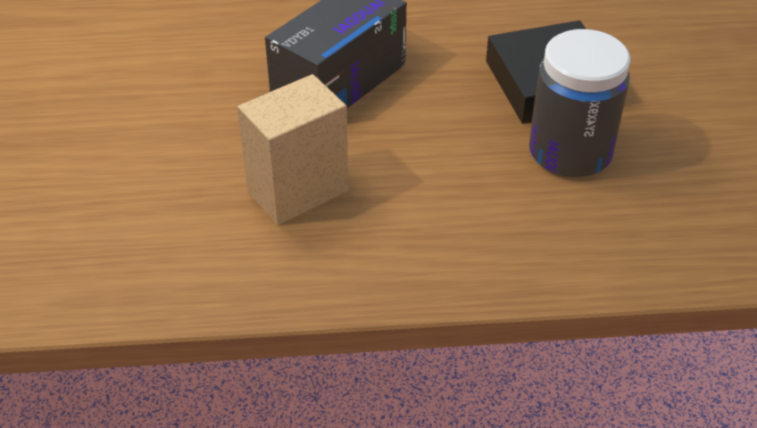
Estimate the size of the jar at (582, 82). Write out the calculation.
True size: about 12.1 cm
Opposite edges: (562, 175), (594, 30)
Apparent size = sqrt((594 - 562)^2 + (175 - 30)^2) = 148 px
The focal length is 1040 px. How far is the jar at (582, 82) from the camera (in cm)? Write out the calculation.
Distance = focal length * true size / apparent size = 1040 * 12.1 / 148 = 85.0 cm
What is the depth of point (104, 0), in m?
1.064
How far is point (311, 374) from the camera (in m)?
1.481
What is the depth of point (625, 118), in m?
0.935
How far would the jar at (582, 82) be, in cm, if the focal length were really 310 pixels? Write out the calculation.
Distance = focal length * true size / apparent size = 310 * 12.1 / 148 = 25.3 cm
